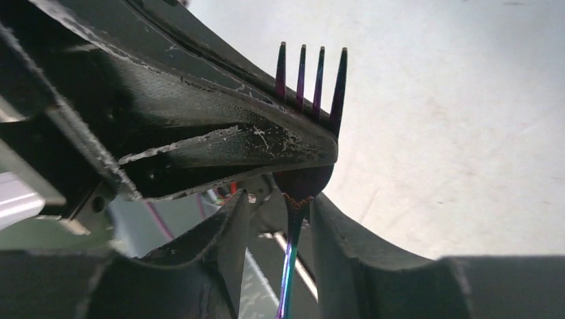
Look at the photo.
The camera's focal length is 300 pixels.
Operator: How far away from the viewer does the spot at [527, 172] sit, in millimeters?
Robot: It's 230 mm away.
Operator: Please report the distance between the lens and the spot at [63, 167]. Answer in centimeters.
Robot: Depth: 10.6 cm.
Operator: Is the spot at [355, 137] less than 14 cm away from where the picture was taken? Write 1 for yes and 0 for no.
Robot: 0
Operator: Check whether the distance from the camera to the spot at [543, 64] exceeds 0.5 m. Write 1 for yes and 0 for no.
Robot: 0
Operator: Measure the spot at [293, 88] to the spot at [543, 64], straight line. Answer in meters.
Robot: Around 0.230 m, point to point.
